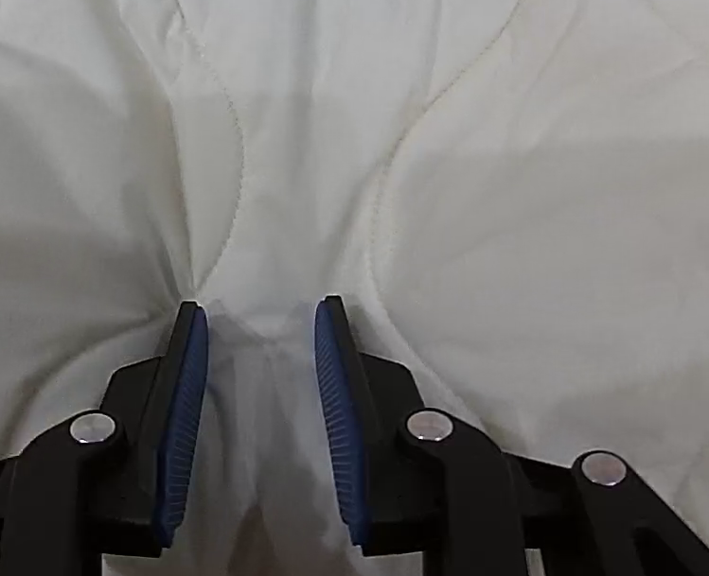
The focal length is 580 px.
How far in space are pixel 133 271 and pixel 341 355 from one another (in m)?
0.054

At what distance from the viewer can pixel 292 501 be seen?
116mm

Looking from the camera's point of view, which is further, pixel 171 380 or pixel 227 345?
pixel 227 345

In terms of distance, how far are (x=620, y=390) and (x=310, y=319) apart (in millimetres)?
68

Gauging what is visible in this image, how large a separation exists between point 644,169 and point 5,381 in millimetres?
150

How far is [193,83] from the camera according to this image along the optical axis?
132 mm

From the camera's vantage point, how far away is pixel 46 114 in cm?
12.1

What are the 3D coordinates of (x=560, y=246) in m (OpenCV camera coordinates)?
(0.044, -0.007, 0.118)

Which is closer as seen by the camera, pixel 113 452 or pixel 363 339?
pixel 113 452

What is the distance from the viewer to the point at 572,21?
0.129 m

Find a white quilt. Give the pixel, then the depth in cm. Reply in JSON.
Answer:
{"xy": [353, 83], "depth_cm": 13.1}

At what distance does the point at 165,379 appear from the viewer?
91 millimetres

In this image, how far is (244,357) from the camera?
0.122m

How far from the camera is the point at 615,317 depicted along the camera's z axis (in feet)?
0.372

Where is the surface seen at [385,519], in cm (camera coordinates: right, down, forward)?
(0.5, 3.0, 7.1)

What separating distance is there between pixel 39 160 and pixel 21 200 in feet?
0.035

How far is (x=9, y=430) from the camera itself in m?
0.112

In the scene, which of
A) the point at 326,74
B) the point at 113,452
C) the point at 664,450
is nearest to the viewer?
the point at 113,452
